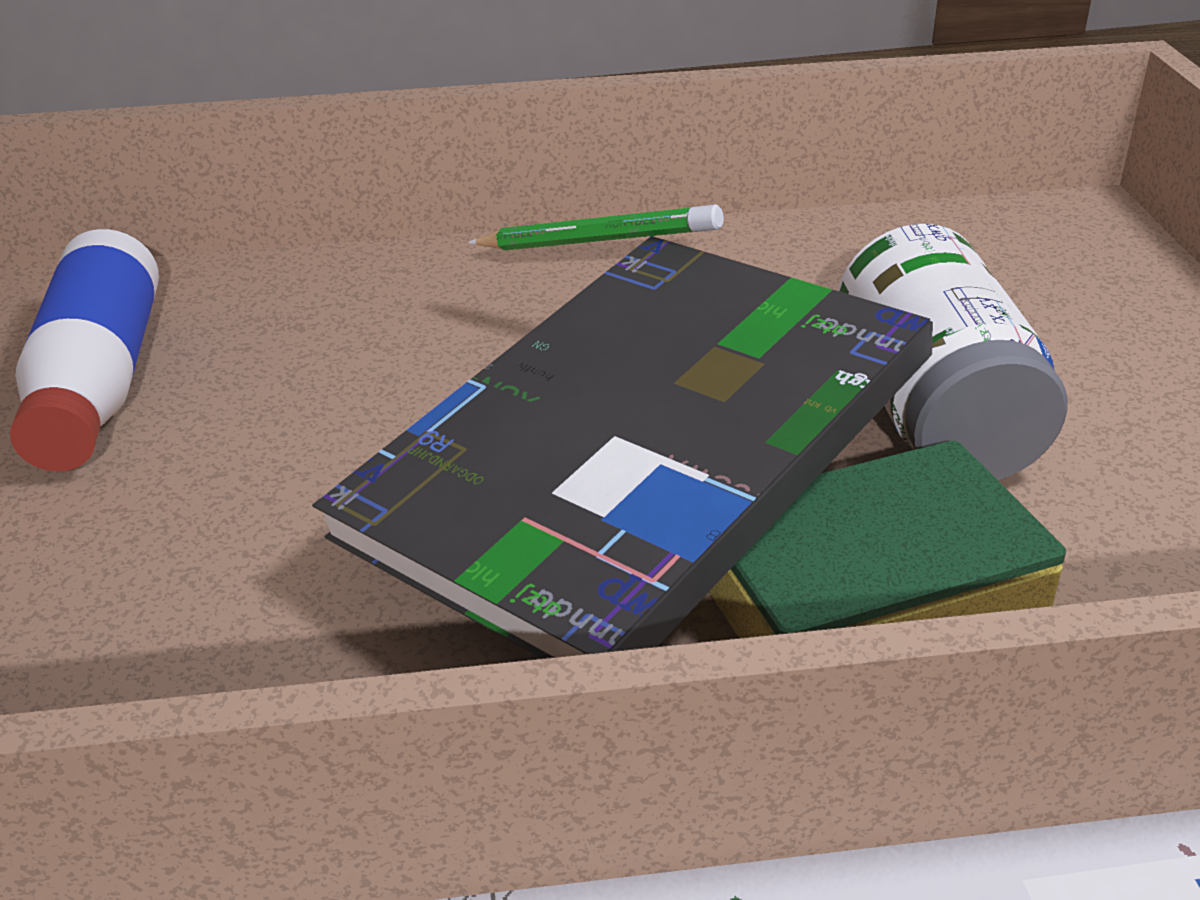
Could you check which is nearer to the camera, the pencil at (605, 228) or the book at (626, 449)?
The book.
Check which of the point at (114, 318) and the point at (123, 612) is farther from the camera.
The point at (114, 318).
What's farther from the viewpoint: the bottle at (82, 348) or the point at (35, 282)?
The point at (35, 282).
